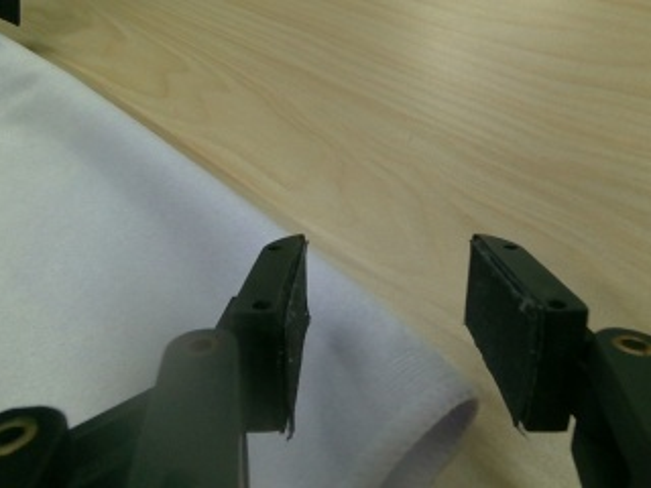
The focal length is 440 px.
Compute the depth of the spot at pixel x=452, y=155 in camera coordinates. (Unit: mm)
Estimated at 175 mm.
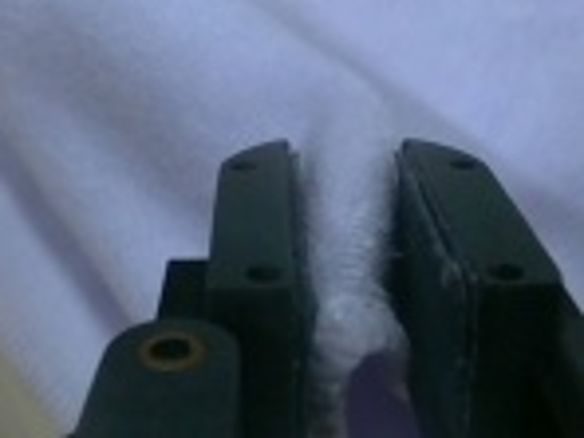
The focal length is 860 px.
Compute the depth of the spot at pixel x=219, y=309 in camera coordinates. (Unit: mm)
Estimated at 76 mm.
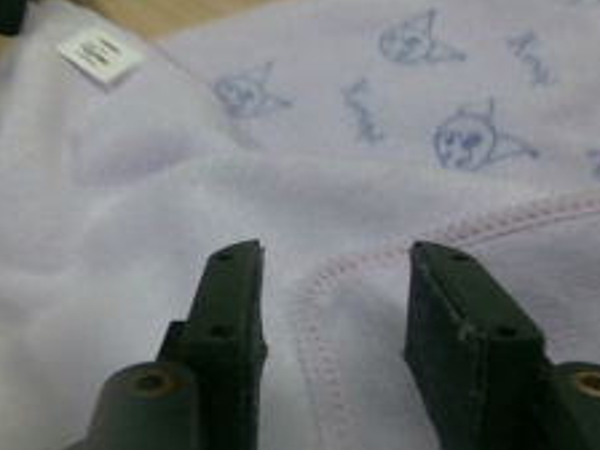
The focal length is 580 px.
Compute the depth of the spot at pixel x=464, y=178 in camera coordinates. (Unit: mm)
Estimated at 166 mm.
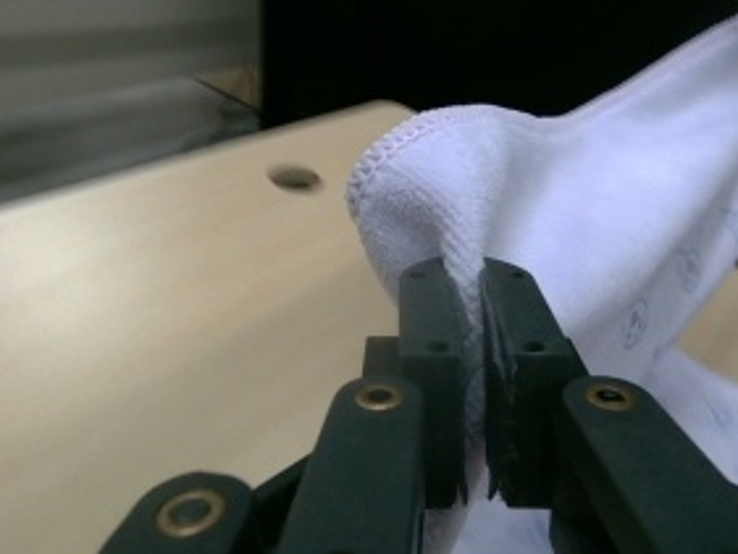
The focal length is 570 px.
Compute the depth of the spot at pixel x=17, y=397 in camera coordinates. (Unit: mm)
Estimated at 313 mm.
